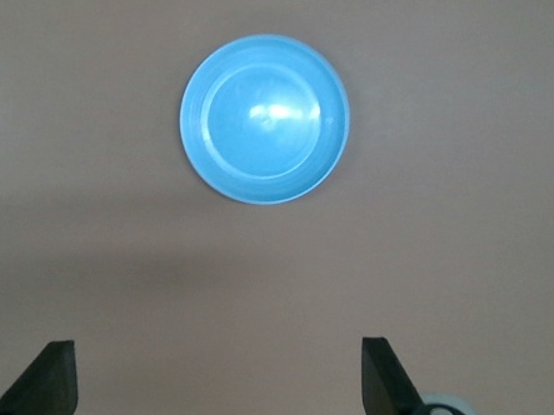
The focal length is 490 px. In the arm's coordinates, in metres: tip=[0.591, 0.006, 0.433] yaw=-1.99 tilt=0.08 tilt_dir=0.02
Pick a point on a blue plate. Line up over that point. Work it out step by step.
Blue plate: at (265, 115)
Going straight down, the gripper lands at: (251, 203)
Error right in the picture: about 0.019 m
Error up in the picture: about 0.108 m
Picture right, in the arm's axes = (cos(yaw), sin(yaw)) = (cos(-1.99), sin(-1.99)) = (-0.407, -0.913)
Picture up, in the arm's axes = (-sin(yaw), cos(yaw)) = (0.913, -0.407)
Move = error right * picture right + error up * picture up = 0.019 * (-0.407, -0.913) + 0.108 * (0.913, -0.407) = (0.091, -0.061) m
Goal = tip + move = (0.591, 0.006) + (0.091, -0.061) = (0.682, -0.055) m
Distance to move = sqrt(0.091^2 + (-0.061)^2) = 0.110 m
Lined up to begin with (within 0.02 m)? 0.110 >= 0.02, so no
